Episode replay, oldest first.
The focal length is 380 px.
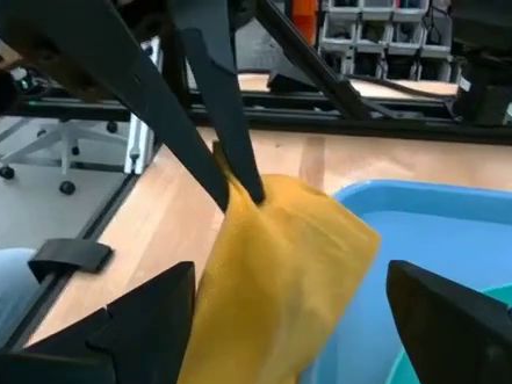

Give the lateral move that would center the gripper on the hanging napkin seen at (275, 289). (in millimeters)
4 millimetres left, more or less.

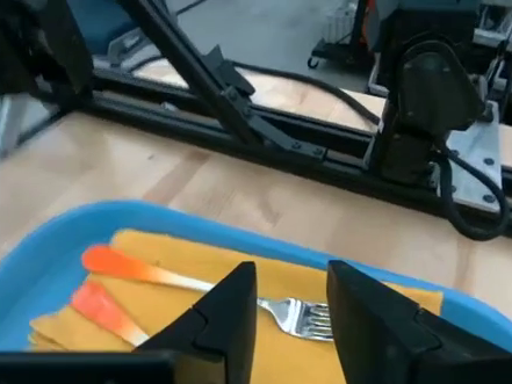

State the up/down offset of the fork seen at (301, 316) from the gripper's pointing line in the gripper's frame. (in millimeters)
Estimate: 89 millimetres down.

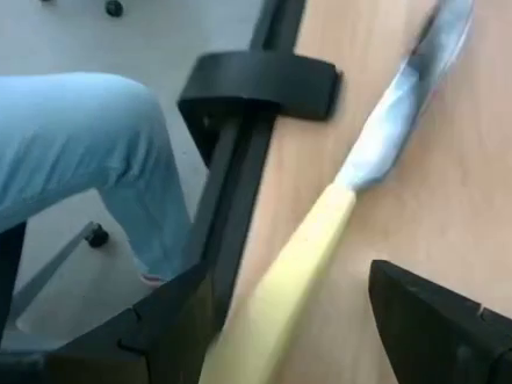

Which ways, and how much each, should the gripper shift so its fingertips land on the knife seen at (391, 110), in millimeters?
To get to the knife seen at (391, 110): 33 millimetres right, 44 millimetres up and 26 millimetres forward.

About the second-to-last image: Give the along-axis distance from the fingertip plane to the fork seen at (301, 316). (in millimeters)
I'd say 101 millimetres.

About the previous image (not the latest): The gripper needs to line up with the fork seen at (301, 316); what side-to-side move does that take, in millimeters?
Probably 19 millimetres right.

